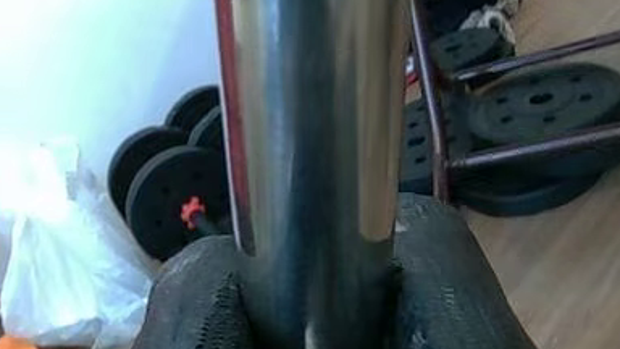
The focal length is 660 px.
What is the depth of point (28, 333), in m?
1.064
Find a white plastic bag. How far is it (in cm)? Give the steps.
Position in the image: (78, 277)
Edge pixels: (46, 144), (87, 345)
Size in the image = sqrt((87 - 46)^2 + (345 - 144)^2) = 205 px
True size ≈ 33.5 cm
Distance from the camera = focal length * true size / size in the image = 660 * 33.5 / 205 = 107.9 cm
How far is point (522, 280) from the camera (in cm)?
78.5
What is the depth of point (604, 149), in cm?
81.5
